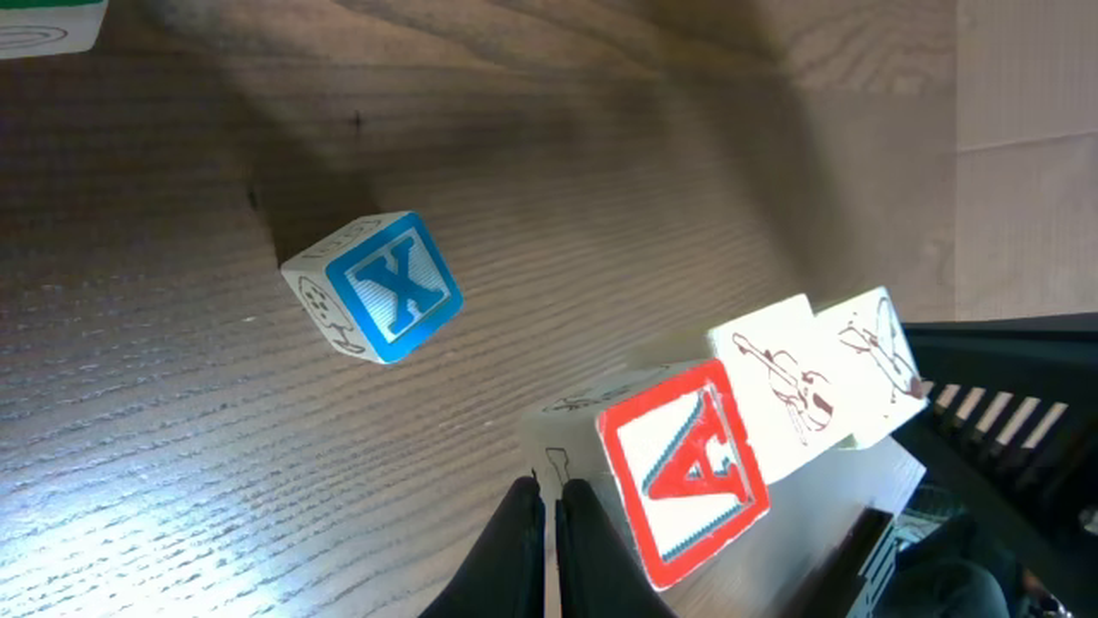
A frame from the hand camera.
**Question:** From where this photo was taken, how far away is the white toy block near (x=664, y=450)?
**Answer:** about 3.4 inches

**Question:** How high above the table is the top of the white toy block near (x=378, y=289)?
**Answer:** about 1.2 inches

